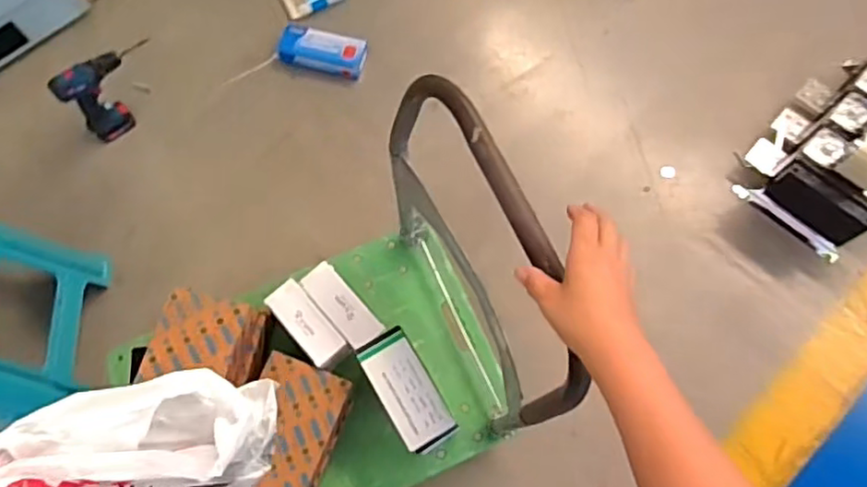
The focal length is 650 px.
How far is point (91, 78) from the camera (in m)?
1.460
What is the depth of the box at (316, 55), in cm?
161.9
